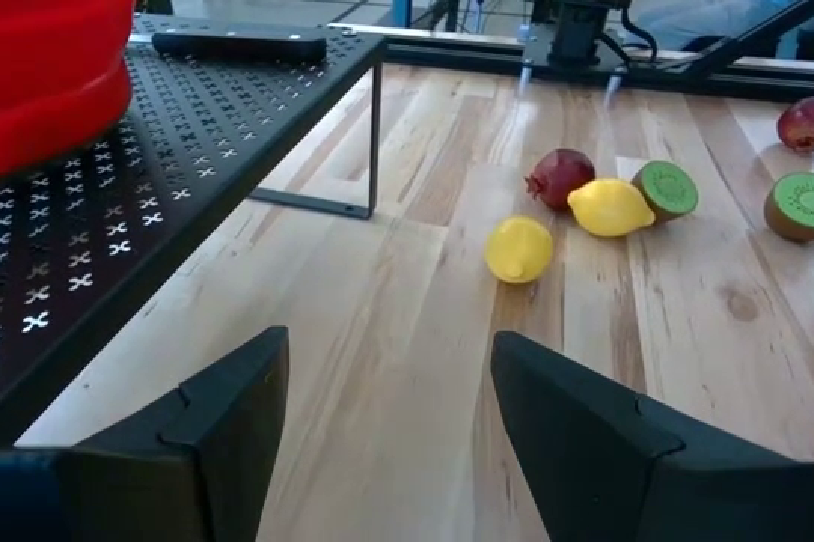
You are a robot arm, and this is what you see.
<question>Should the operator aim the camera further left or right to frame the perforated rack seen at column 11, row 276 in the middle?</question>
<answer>left</answer>
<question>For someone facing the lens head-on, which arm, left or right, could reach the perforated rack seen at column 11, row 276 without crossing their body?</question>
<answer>right</answer>
